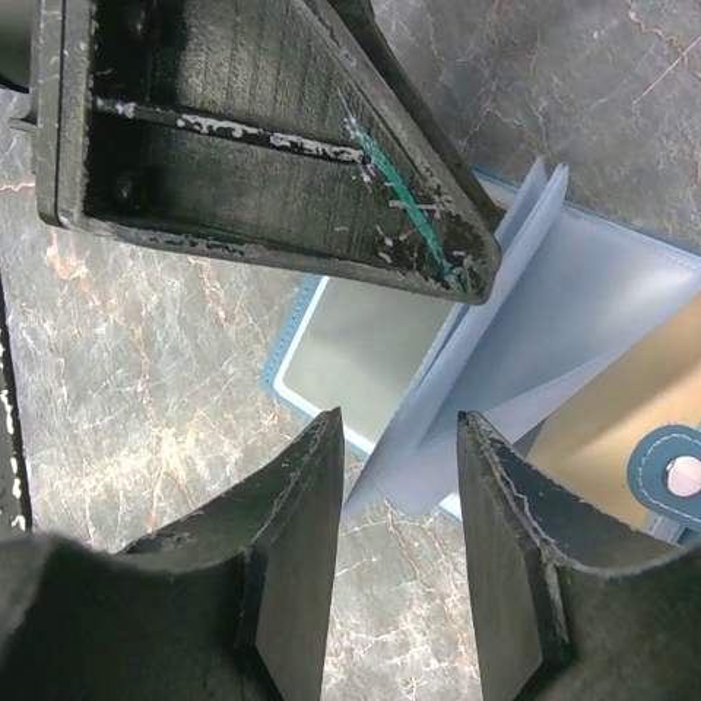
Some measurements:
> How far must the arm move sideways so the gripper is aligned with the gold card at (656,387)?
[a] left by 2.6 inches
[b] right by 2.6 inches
b
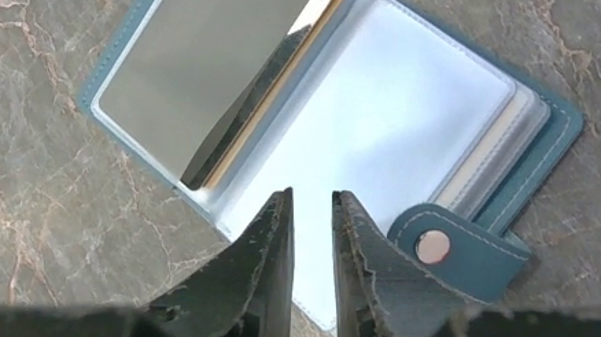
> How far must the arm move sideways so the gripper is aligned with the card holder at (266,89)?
Left by 0.6 inches.
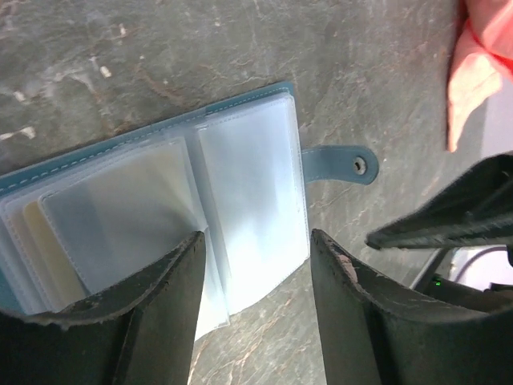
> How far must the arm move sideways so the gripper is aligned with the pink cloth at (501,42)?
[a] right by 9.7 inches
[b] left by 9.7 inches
a
